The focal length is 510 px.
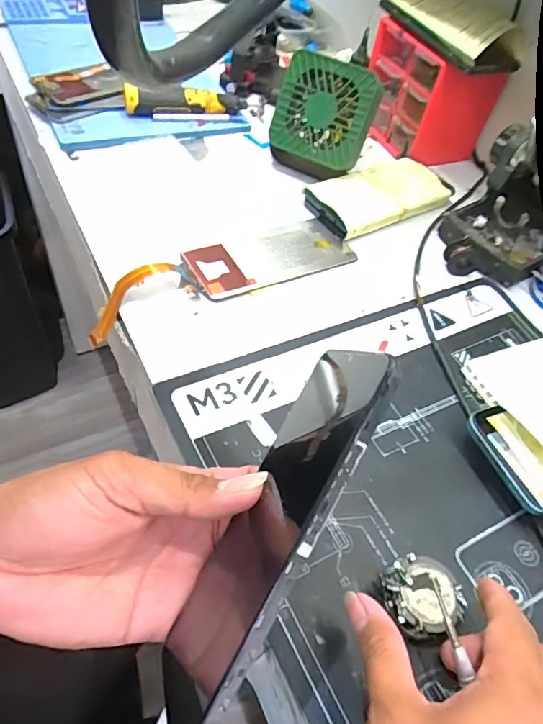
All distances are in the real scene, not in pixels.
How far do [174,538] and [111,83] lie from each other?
21.73 inches

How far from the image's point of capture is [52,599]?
0.219 meters

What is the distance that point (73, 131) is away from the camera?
0.545 metres

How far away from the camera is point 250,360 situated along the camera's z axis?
1.295ft

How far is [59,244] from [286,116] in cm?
73.8

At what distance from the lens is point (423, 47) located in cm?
52.5

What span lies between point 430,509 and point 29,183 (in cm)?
89.2

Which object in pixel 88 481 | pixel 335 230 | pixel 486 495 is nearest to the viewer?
pixel 88 481

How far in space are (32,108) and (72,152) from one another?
8.9 cm

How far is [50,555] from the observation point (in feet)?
0.697

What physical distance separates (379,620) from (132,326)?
0.946 ft

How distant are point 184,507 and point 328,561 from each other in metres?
0.128

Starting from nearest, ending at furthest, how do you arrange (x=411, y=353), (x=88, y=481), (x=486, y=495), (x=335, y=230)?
1. (x=88, y=481)
2. (x=486, y=495)
3. (x=411, y=353)
4. (x=335, y=230)

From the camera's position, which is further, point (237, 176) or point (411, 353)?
point (237, 176)

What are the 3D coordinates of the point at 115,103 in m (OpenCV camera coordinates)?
(-0.177, -0.292, 0.576)

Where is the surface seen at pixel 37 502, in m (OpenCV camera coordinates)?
(-0.096, 0.058, 0.209)

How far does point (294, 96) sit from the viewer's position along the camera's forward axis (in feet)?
1.694

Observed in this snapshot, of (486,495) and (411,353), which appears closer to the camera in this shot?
(486,495)

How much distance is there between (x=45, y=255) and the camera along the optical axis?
3.755ft

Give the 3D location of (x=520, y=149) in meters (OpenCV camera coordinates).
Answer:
(0.234, -0.200, 0.477)

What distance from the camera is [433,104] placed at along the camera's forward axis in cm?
52.9

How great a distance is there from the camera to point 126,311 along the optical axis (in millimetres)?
418
